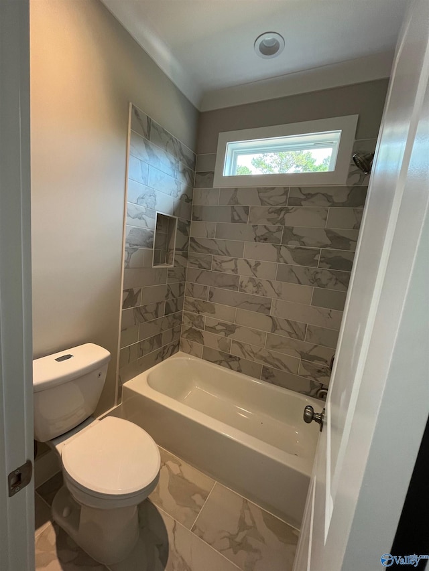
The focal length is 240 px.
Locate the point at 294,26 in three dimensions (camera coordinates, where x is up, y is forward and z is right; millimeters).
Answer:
(1508, 1389, 466)

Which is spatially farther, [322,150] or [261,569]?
[322,150]

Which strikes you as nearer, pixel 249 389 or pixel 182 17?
pixel 182 17

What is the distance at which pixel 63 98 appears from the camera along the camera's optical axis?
1.16 meters

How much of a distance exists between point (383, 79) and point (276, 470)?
8.14 ft

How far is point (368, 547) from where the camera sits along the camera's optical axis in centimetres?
25

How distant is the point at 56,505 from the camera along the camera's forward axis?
1.27 meters

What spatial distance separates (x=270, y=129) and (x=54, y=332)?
2.05m

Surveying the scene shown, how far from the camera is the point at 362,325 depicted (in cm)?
45

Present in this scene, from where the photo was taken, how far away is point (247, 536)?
1268 mm

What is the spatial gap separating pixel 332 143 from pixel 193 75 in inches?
46.9

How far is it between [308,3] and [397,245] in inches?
68.8

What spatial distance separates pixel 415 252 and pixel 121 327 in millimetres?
1726

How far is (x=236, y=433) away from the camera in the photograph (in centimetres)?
146

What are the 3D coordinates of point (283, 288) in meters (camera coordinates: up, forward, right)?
(-0.03, 1.95, 0.56)

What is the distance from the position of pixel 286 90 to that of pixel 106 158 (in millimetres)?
1416

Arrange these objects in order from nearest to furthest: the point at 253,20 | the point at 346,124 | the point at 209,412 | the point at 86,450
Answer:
the point at 86,450, the point at 253,20, the point at 346,124, the point at 209,412

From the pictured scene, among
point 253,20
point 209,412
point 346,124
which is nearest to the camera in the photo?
point 253,20

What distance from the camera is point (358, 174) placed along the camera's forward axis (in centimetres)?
165

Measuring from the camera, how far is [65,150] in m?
1.21

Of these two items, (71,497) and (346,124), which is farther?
(346,124)

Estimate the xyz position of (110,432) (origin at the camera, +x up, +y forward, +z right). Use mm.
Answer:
(-772, 1256, -548)

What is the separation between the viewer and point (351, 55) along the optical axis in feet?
5.07
